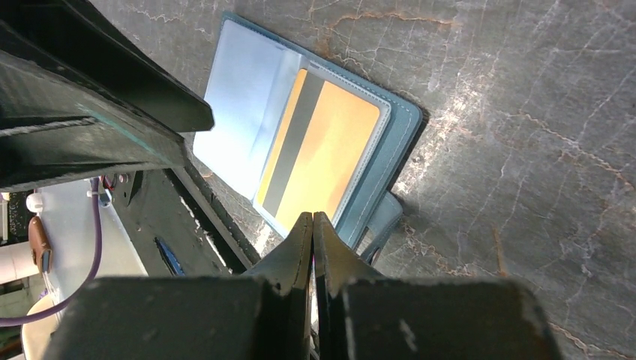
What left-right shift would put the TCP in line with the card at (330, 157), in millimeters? right 8 mm
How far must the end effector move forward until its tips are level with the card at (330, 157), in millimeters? 30 mm
